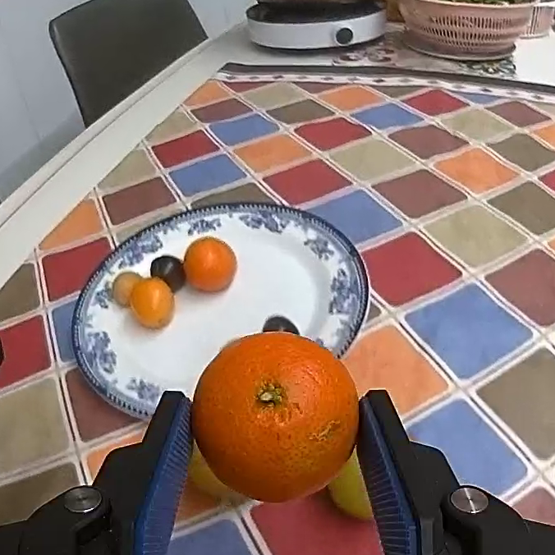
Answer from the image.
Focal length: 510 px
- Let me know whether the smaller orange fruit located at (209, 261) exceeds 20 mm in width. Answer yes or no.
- Yes.
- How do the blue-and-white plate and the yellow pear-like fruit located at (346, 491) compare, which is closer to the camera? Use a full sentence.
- Comparing how far the blue-and-white plate and the yellow pear-like fruit located at (346, 491) are from the camera, the nearer is the yellow pear-like fruit.
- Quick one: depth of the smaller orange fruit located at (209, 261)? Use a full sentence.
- The z-distance from the camera to the smaller orange fruit located at (209, 261) is 363 mm.
